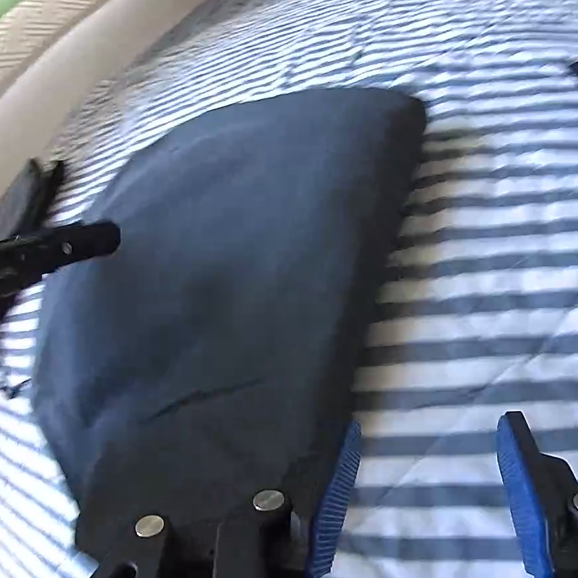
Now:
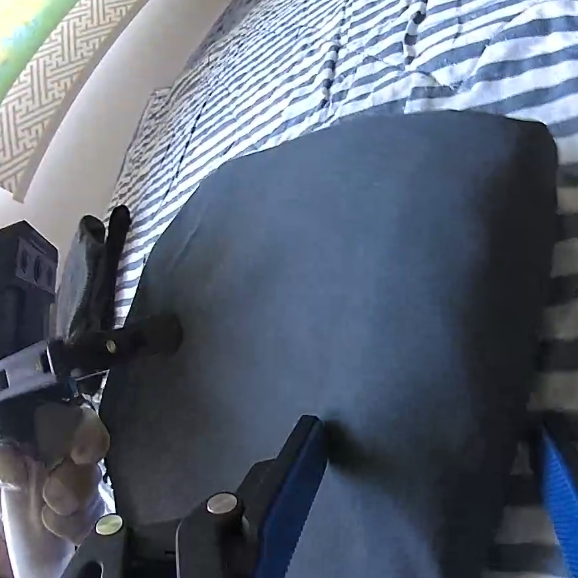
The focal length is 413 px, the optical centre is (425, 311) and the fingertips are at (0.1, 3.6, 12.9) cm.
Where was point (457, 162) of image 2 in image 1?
[361, 118]
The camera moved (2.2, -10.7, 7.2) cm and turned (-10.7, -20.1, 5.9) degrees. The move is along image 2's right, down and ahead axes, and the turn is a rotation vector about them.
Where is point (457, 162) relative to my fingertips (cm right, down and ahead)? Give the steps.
Match in image 1: (361, 118)
Lens distortion: too large to triangulate
Depth by eye: about 10.9 cm
Right of the camera: about 0.9 cm
Down from the camera: about -4.1 cm
From the fingertips = (right, down, depth) - fingertips = (0.9, -4.1, 10.9) - (0.1, 3.6, 12.9) = (0.8, -7.7, -2.0) cm
If I closed now, would that point be between the fingertips? no
